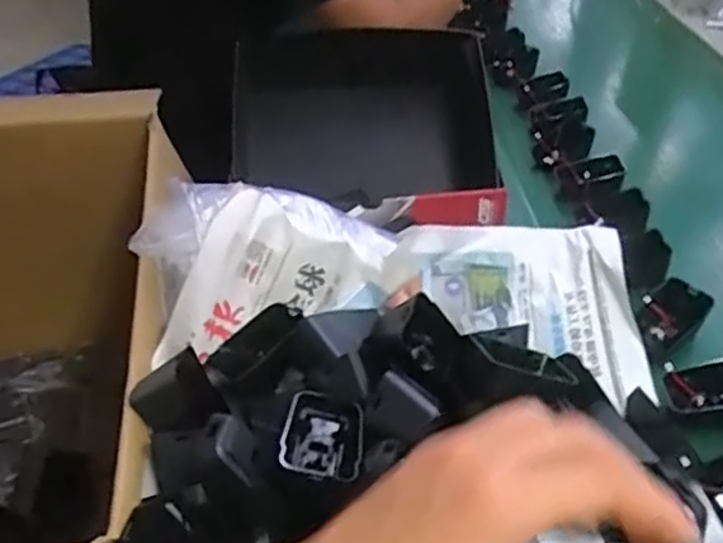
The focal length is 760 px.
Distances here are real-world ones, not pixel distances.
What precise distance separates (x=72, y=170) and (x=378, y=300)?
461 millimetres

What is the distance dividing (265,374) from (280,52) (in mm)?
335

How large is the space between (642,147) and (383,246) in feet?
3.91

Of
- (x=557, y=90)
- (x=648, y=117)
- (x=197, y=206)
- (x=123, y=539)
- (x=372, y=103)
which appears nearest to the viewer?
(x=123, y=539)

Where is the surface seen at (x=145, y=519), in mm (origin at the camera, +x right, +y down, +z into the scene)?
(-118, 135, 413)

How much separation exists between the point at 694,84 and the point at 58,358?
49.25 inches

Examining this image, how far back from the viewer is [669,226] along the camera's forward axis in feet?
5.44

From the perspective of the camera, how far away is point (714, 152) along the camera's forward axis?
1535 mm

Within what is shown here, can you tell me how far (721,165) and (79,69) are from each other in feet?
5.14

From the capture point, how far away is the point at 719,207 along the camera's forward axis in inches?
62.41

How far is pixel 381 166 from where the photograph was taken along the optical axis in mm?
781

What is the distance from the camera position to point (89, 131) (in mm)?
788

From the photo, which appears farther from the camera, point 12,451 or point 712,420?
point 12,451

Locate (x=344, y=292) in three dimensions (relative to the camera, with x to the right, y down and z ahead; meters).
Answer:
(-0.012, 0.015, 0.546)

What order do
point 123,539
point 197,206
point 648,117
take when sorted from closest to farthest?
1. point 123,539
2. point 197,206
3. point 648,117

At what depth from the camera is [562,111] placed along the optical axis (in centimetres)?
93.2

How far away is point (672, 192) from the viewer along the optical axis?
161.6 centimetres

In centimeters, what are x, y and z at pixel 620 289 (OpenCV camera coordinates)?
(20.2, 1.4, 59.2)

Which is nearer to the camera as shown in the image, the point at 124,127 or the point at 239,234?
the point at 239,234

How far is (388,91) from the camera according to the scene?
748 millimetres

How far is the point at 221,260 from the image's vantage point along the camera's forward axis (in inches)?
20.37

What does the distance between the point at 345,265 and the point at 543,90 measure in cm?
59.0

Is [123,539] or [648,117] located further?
[648,117]
